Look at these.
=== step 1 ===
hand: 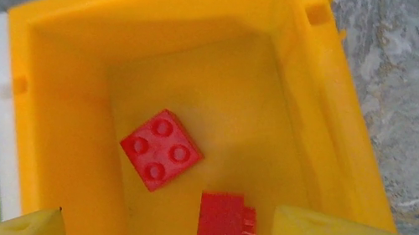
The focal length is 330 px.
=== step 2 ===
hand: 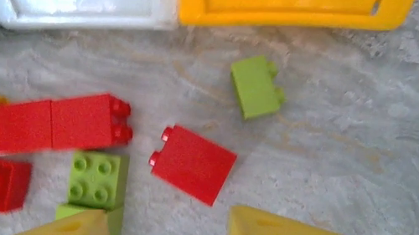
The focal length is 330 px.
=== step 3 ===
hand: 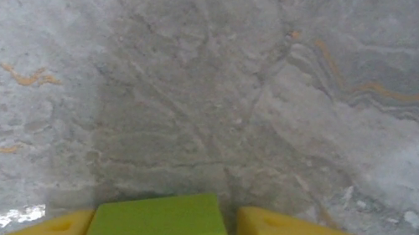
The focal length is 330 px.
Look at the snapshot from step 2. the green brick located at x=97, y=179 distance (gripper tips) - 4.6in
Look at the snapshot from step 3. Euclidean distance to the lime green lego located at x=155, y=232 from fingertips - 0.8in
